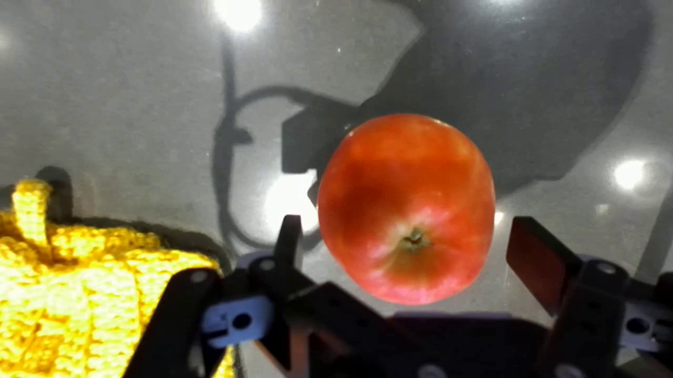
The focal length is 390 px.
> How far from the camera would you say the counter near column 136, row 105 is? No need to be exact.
Approximately 22 cm.
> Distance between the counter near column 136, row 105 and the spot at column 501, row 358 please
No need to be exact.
Approximately 22 cm.
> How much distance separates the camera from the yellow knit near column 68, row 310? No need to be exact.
Approximately 22 cm.
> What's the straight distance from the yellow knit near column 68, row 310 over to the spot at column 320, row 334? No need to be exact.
Approximately 20 cm.
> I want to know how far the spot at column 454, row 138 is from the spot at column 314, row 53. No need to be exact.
Approximately 10 cm.
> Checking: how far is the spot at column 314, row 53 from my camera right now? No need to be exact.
Approximately 21 cm.
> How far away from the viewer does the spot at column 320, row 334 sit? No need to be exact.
Approximately 9 cm.
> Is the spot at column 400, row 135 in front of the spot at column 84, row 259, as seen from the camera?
Yep.
